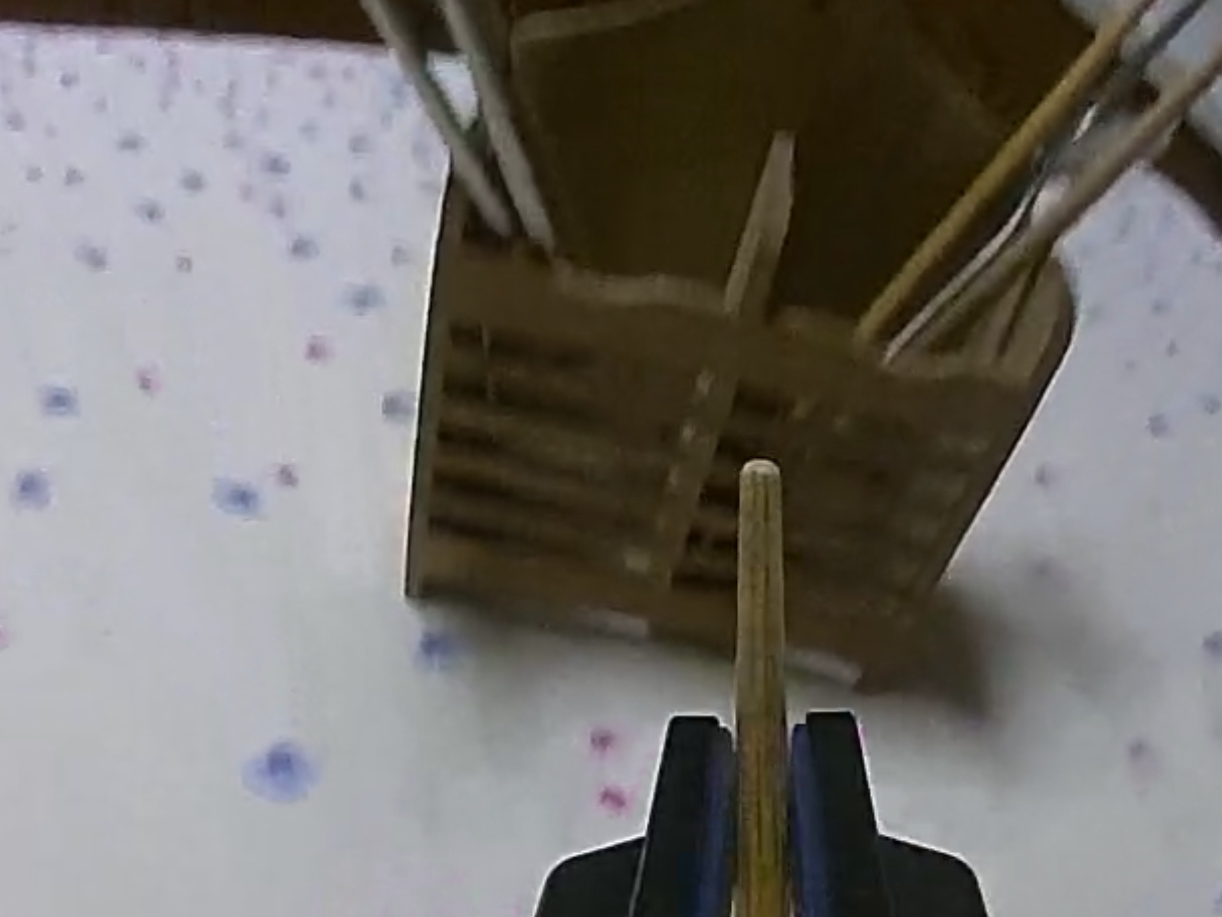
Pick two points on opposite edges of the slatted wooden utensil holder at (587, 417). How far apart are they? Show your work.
Real size ≈ 14.3 cm
Edges: (420, 397), (998, 474)
Size in pixels = √((998 − 420)² + (474 − 397)²) = 583 px
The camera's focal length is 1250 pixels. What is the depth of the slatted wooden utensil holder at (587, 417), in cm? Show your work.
Depth = focal length × real size ÷ size in pixels = 1250 × 14.3 ÷ 583 = 30.7 cm
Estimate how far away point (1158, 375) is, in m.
0.54
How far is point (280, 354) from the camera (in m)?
0.39
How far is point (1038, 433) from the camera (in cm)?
48.1
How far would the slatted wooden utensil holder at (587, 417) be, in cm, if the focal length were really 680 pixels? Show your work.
Depth = focal length × real size ÷ size in pixels = 680 × 14.3 ÷ 583 = 16.7 cm
